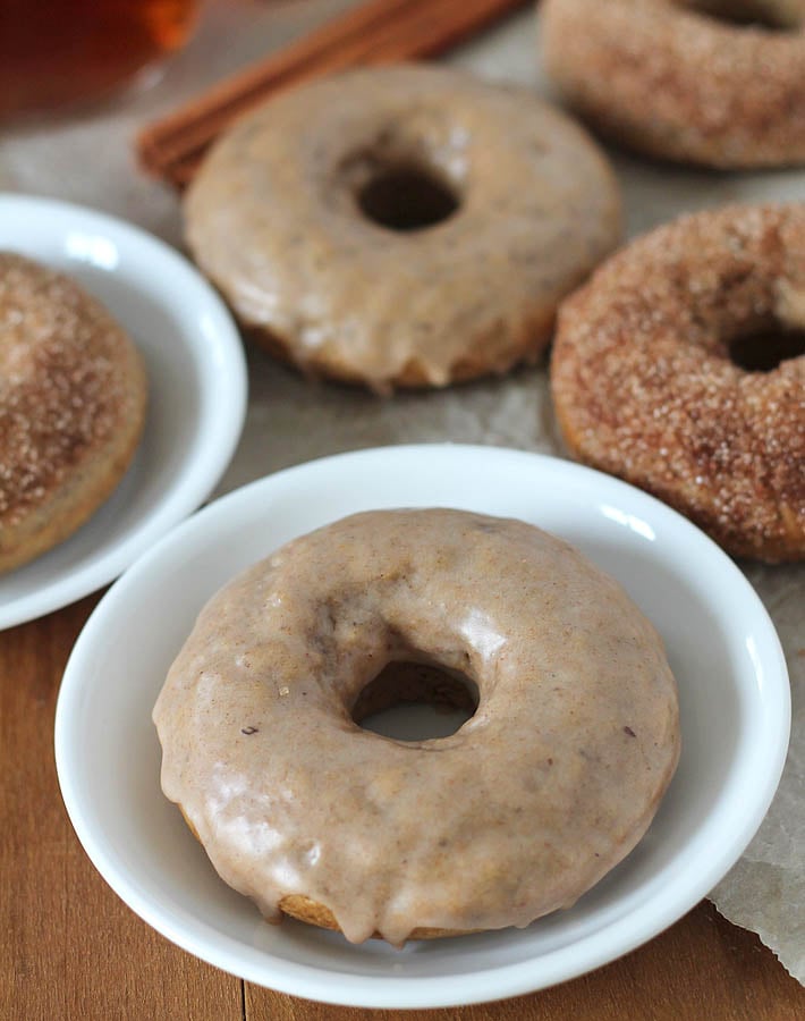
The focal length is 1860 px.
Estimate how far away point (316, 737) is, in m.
0.288
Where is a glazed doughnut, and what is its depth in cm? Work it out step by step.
Pixel: (417, 795)
Endpoints: (163, 745), (676, 709)
Size in pixels = sqrt((676 - 163)**2 + (745 - 709)**2) = 514 px
True size ~ 8.0 cm
Depth = focal length * true size / size in pixels = 1860 * 8.0 / 514 = 28.9 cm
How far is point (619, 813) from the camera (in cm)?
28.3
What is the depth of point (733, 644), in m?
0.316
